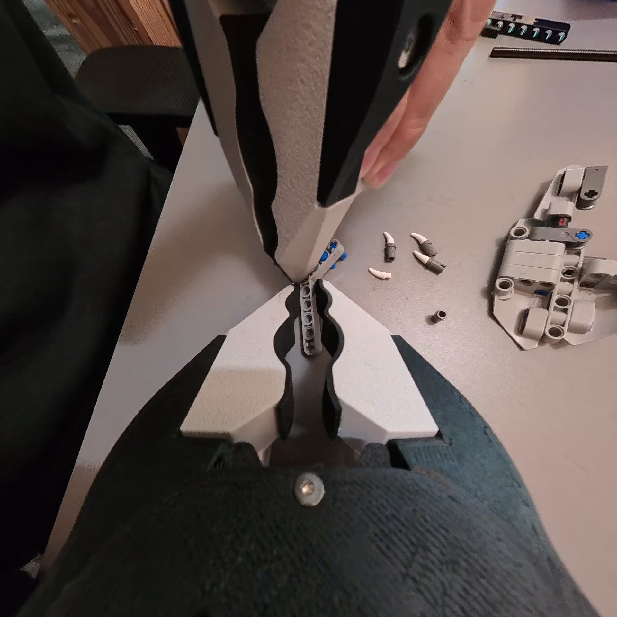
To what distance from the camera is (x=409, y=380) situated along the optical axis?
77 mm

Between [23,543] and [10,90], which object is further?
[23,543]

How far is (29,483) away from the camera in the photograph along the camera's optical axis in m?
0.162

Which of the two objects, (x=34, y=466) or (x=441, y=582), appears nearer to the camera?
(x=441, y=582)

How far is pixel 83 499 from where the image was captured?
0.455 feet

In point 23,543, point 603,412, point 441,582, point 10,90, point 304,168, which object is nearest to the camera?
point 441,582

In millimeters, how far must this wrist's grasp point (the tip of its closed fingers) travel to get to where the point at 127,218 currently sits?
158

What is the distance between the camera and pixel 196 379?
77mm

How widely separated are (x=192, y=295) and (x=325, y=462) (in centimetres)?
12.4

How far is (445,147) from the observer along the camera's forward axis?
0.170 meters

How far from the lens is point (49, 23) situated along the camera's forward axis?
5.120ft

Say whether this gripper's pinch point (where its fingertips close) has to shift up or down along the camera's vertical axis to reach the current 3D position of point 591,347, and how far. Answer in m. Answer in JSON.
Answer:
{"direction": "down", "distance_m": 0.034}

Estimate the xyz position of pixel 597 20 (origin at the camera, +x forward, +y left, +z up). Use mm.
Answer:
(181, -202, 202)

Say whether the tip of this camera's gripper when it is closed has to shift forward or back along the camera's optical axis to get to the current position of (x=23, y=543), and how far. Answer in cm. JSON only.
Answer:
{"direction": "forward", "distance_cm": 2.8}

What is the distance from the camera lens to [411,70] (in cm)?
5.1

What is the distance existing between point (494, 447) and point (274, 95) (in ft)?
0.337

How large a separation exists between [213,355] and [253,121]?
0.081 meters

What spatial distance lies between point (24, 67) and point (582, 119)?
0.336 metres

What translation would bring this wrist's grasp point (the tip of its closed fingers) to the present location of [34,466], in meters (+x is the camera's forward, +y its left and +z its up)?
(0.008, 0.171, -0.113)

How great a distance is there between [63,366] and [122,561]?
0.174 meters

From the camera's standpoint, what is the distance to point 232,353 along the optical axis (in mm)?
86

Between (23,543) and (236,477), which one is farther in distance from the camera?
(23,543)

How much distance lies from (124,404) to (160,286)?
7.4cm

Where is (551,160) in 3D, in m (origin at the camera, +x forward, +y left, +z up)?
(0.158, -0.148, 0.090)

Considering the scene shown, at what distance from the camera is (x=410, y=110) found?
79 millimetres

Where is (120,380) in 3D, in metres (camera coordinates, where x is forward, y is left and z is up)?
(0.155, 0.112, -0.043)

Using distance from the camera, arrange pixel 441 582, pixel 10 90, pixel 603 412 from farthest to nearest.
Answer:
pixel 10 90 > pixel 603 412 > pixel 441 582
